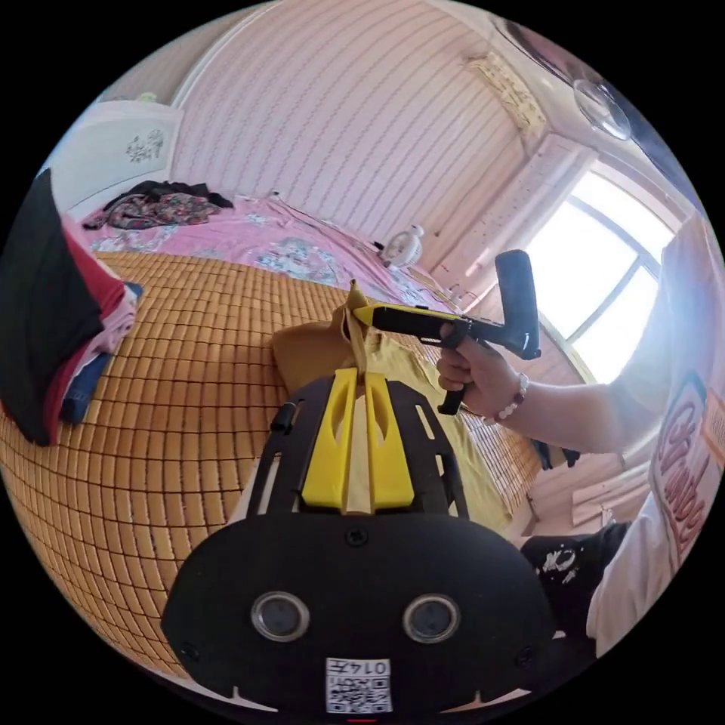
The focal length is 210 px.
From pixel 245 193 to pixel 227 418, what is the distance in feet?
4.75

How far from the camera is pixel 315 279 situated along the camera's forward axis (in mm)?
619

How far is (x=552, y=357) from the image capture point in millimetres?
1231

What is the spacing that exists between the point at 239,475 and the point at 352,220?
1.75m

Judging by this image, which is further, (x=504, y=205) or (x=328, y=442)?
(x=504, y=205)

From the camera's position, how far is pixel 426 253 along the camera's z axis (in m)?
1.83

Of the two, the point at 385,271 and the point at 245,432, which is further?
the point at 385,271

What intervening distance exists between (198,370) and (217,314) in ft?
0.44

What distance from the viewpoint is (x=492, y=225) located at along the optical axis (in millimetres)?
1499

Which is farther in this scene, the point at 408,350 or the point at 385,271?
the point at 385,271

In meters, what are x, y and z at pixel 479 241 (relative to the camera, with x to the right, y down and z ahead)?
(1.086, -1.213, 1.621)

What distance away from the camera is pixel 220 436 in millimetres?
228

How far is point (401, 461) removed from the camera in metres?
0.07

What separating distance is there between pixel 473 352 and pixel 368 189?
5.435ft

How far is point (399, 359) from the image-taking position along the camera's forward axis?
555 mm

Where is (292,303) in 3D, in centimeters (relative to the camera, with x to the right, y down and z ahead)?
(-17.2, -15.9, 48.1)

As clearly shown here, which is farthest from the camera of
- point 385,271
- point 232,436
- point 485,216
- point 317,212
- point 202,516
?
point 485,216

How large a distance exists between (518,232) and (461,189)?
2.002ft

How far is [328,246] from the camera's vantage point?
884 mm

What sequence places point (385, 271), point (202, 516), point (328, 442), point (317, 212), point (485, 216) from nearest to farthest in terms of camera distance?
point (328, 442) < point (202, 516) < point (385, 271) < point (317, 212) < point (485, 216)

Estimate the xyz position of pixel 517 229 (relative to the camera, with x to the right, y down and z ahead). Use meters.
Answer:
(1.282, -1.179, 1.272)

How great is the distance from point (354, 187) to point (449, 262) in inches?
46.31

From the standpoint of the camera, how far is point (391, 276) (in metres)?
1.02
